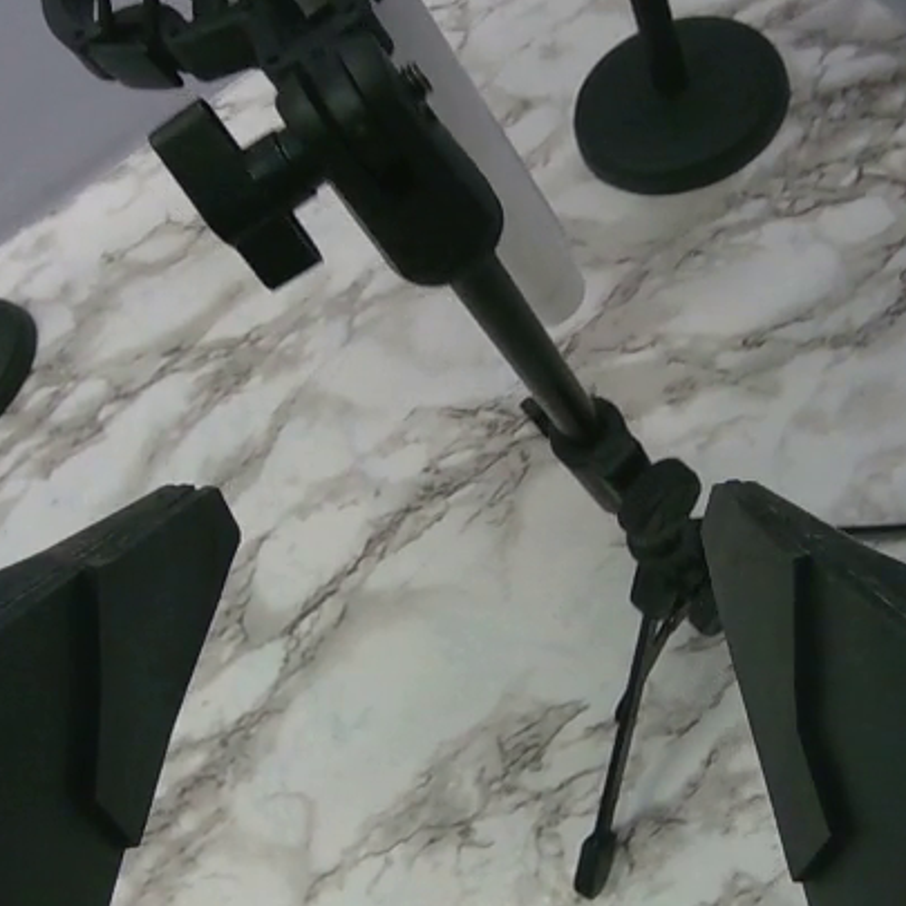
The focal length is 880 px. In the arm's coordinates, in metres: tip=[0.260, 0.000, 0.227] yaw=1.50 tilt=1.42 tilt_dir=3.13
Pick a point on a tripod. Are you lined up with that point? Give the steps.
Tripod: pixel (533, 372)
Spot straight below the gripper: (700, 722)
Gap right in the picture ~ 0.007 m (measured in the arm's xy plane; from this camera angle, the point appears left of the landing spot)
Gap up in the picture ~ 0.038 m
Picture right, in the arm's axes = (cos(yaw), sin(yaw)) = (cos(1.50), sin(1.50)) = (0.071, 0.997)
Picture up, in the arm's axes = (-sin(yaw), cos(yaw)) = (-0.997, 0.071)
Move = gap right * picture right + gap up * picture up = 0.007 * (0.071, 0.997) + 0.038 * (-0.997, 0.071) = (-0.037, 0.010) m
Goal = tip + move = (0.260, 0.000) + (-0.037, 0.010) = (0.223, 0.010) m
Length of the move = sqrt((-0.037)**2 + 0.010**2) = 0.038 m
Lined up (within 0.02 m)? 0.038 >= 0.02, so no
